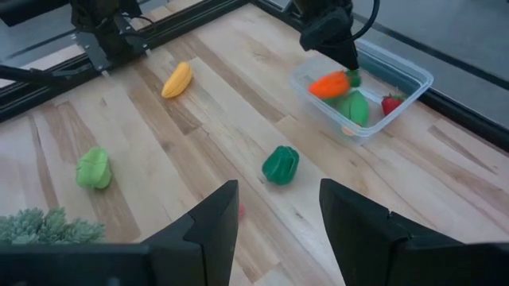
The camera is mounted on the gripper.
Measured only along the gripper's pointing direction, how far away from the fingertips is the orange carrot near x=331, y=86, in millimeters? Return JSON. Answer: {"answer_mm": 327}
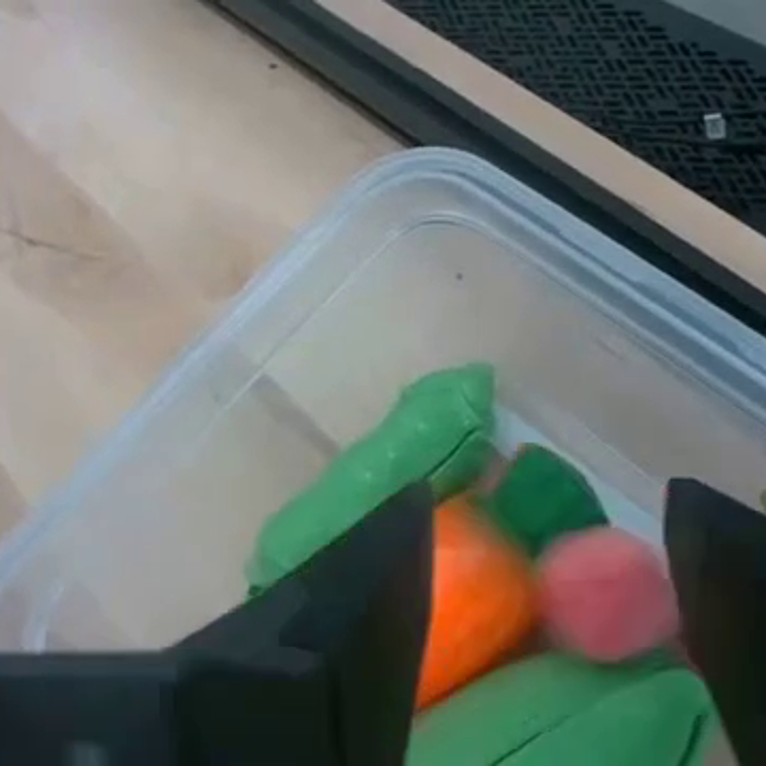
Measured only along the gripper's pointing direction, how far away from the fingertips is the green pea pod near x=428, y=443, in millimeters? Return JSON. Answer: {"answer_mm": 75}
